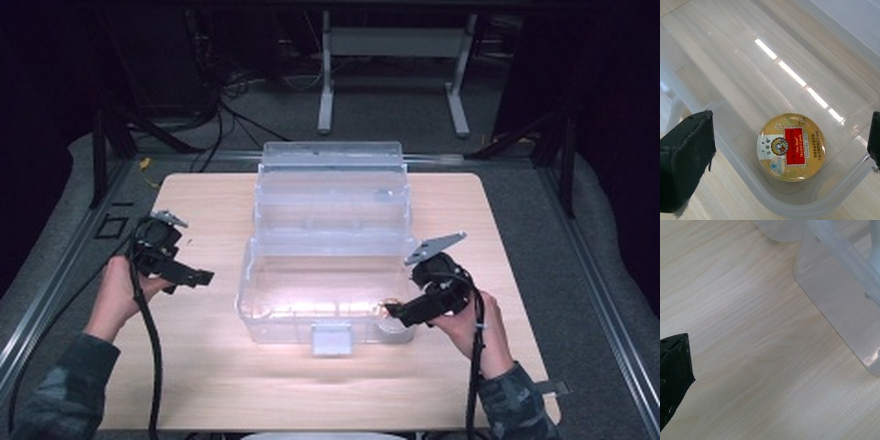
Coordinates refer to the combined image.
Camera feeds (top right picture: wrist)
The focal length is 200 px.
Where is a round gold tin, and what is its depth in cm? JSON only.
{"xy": [791, 147], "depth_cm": 19.7}
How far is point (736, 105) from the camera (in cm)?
24.1
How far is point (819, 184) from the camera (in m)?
0.211
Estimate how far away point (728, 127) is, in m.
0.232
